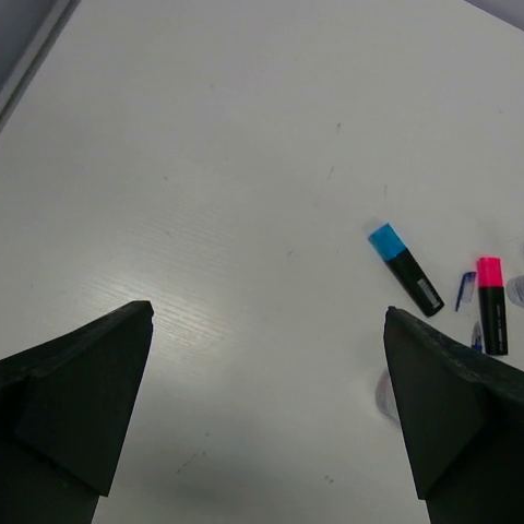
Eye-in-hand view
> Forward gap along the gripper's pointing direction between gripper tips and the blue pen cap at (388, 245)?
approximately 0.212 m
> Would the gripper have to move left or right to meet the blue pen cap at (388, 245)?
right
